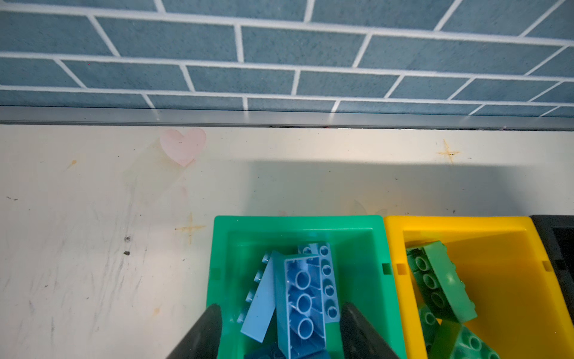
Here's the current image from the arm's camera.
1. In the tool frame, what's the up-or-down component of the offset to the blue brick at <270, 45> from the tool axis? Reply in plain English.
Should be 123 mm up.
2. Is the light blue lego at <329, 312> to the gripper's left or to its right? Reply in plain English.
The light blue lego at <329, 312>? right.
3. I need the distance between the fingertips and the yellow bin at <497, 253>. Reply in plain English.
About 199 mm.
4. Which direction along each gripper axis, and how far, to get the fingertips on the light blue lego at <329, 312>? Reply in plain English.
Move the gripper 44 mm right, 71 mm down and 50 mm forward.
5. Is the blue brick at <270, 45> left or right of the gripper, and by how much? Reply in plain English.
7 mm left, approximately.
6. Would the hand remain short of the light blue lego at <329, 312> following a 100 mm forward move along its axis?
no
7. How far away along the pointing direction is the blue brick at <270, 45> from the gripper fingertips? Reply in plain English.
I'd say 180 mm.
